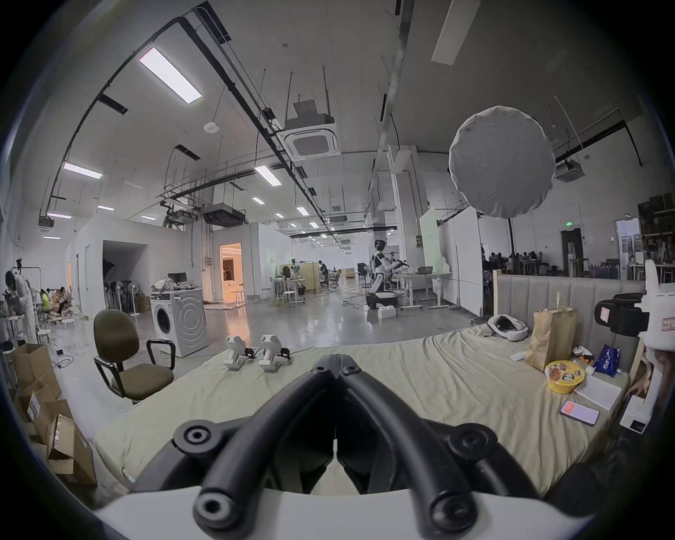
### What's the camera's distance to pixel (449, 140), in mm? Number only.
4934

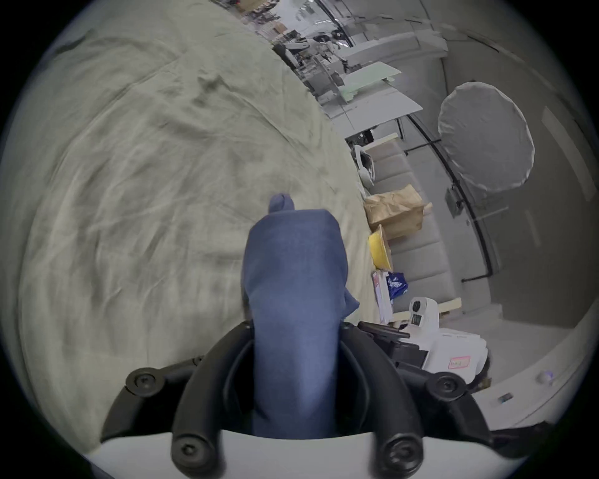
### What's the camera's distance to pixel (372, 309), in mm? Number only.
408

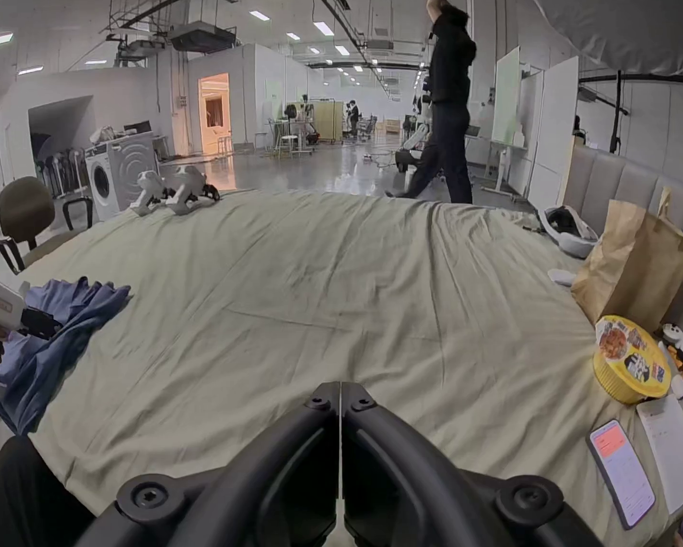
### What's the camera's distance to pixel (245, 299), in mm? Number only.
462

